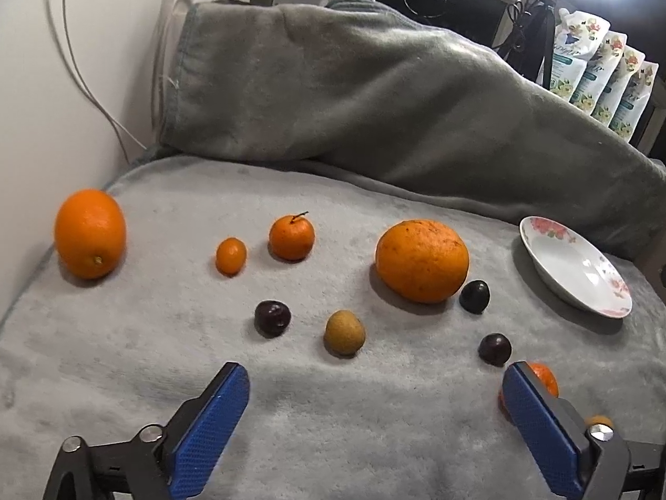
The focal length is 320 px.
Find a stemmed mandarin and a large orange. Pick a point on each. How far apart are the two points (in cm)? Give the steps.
Stemmed mandarin: pixel (291, 238), depth ≈ 24.2 cm
Large orange: pixel (422, 260), depth ≈ 22.4 cm
Offset across the image ≈ 9.9 cm
Depth offset = 24.2 - 22.4 = 1.8 cm
Distance = √(offset across the image² + depth offset²) = √(9.9² + 1.8²) = 10.1 cm
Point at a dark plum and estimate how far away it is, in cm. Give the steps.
Pixel: (494, 349)
Edges: (489, 364), (501, 333)
Span in the image = √((501 - 489)² + (364 - 333)²) = 33 px
Actual span ≈ 2.4 cm
Distance from the camera = focal length · actual span / span in the image = 320 · 2.4 / 33 = 23.3 cm
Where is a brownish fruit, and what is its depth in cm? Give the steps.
Pixel: (344, 333)
Edges: (335, 356), (353, 313)
Span in the image = √((353 - 335)² + (356 - 313)²) = 47 px
Actual span ≈ 3.0 cm
Distance from the camera = focal length · actual span / span in the image = 320 · 3.0 / 47 = 20.4 cm
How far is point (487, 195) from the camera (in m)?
0.414
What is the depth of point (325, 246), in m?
0.276
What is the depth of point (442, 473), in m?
0.151
